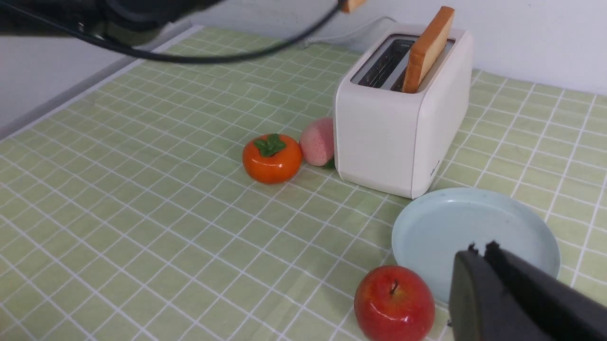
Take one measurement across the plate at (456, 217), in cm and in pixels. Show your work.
Real size ≈ 18.6 cm
Edge pixels: (395, 258), (544, 222)
Size in pixels = √((544 - 395)² + (258 - 222)²) = 153 px
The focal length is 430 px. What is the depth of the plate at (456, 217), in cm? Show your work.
Distance = focal length · real size / size in pixels = 430 · 18.6 / 153 = 52.3 cm
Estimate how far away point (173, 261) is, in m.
0.58
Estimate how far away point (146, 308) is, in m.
0.53
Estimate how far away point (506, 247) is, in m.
0.52
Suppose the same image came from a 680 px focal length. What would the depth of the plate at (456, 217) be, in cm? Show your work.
Distance = focal length · real size / size in pixels = 680 · 18.6 / 153 = 82.7 cm
